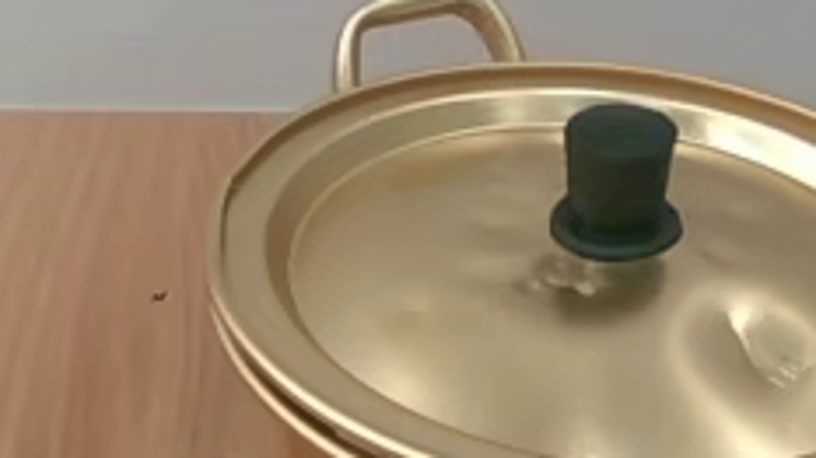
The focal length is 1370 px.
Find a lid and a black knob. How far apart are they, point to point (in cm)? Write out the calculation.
Lid: pixel (569, 288), depth ≈ 27.3 cm
Black knob: pixel (618, 215), depth ≈ 27.8 cm
Offset across the image ≈ 1.8 cm
Depth offset = 27.8 - 27.3 = 0.5 cm
Distance = sqrt(offset across the image^2 + depth offset^2) = sqrt(1.8^2 + 0.5^2) = 1.9 cm
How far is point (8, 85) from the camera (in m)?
0.490
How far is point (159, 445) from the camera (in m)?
0.341
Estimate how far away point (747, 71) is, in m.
0.495
